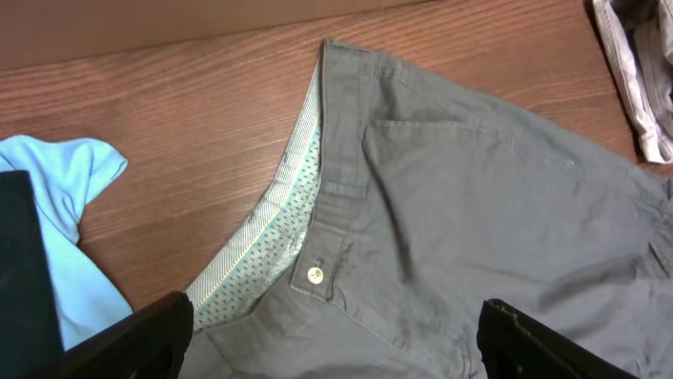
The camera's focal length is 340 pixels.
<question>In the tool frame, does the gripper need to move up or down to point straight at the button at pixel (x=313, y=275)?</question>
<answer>To aim directly at the button at pixel (x=313, y=275), the end effector must shift, in its own frame, down.</answer>
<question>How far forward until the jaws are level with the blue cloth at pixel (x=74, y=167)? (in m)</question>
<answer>Roughly 0.196 m.</answer>
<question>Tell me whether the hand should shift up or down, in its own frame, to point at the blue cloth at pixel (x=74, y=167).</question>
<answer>You'd move down.</answer>
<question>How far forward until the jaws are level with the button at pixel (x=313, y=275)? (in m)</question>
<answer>Roughly 0.192 m.</answer>
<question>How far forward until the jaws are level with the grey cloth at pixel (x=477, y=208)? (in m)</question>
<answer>Roughly 0.263 m.</answer>
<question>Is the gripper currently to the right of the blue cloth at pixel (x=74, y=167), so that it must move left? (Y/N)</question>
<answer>Y</answer>
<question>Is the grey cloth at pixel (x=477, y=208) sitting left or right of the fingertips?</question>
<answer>For the grey cloth at pixel (x=477, y=208), it's right.</answer>
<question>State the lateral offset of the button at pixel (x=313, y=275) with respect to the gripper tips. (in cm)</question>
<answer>Looks like 2.3 cm to the left.</answer>
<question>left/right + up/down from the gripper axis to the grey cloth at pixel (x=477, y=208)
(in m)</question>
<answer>Move the gripper 0.157 m to the right and 0.114 m down.</answer>
